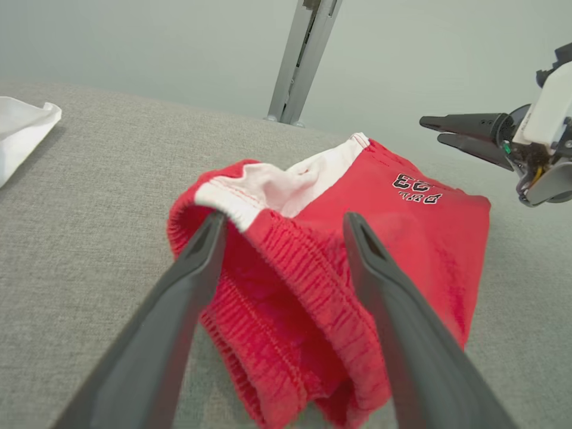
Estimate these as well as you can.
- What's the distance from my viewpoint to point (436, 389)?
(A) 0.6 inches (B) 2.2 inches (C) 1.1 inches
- B
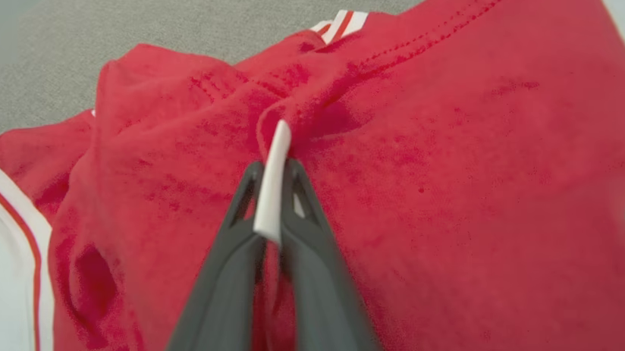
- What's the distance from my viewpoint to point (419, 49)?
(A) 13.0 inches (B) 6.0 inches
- B
